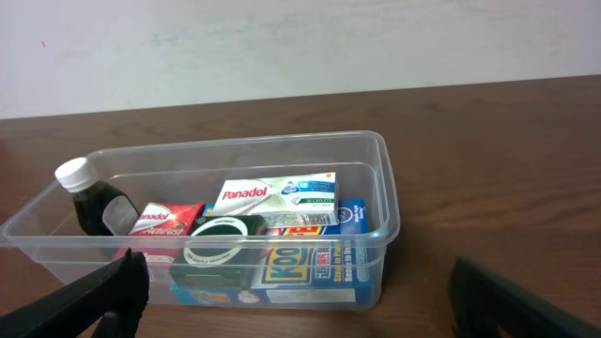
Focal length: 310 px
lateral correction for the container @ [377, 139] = right
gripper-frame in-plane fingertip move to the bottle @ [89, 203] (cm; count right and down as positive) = -20.4, 8.3
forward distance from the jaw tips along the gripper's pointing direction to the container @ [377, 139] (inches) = 7.4
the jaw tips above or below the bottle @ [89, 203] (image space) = below
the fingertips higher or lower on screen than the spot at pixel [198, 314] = higher
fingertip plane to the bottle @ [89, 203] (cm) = 18.1
